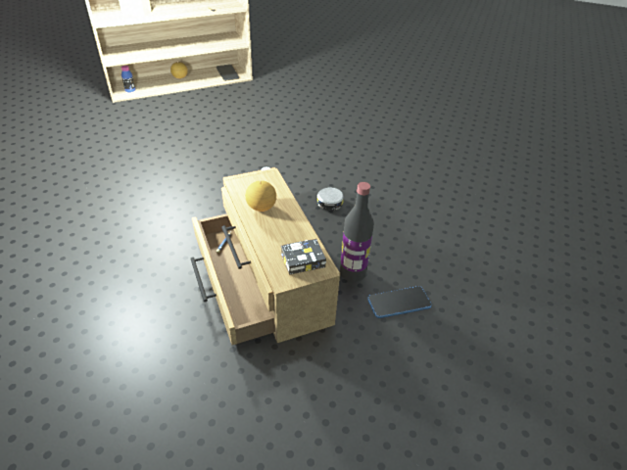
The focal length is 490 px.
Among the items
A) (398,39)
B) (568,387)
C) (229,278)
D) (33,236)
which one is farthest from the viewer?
(398,39)

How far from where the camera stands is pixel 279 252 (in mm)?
1160

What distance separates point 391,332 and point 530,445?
0.383 meters

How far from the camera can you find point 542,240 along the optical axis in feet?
4.912

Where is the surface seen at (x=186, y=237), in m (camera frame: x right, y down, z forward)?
(-0.380, 0.007, 1.454)

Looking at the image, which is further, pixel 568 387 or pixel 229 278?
pixel 229 278

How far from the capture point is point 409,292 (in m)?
1.311

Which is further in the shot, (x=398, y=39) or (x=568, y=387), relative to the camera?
(x=398, y=39)

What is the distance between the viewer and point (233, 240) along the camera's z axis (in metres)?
1.427

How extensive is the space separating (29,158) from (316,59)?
140.4 centimetres

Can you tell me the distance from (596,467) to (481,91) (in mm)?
1712

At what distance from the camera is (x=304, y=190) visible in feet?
5.398

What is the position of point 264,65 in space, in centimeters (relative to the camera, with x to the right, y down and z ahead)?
(-24.3, -83.6, 238.8)

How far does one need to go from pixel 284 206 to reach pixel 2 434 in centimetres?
79.9

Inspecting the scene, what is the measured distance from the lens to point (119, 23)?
1.882m

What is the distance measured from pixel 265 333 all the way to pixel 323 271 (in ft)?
0.716

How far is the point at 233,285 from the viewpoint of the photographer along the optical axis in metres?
1.297

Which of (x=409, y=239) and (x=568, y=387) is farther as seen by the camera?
(x=409, y=239)

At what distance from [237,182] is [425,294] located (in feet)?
1.972

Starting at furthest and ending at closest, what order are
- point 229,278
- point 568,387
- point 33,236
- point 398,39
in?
point 398,39, point 33,236, point 229,278, point 568,387

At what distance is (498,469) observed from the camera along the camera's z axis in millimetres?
979

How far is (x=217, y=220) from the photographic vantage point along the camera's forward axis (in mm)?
1424

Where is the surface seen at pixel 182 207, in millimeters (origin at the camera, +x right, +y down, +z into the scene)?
(-420, -90, 1559)
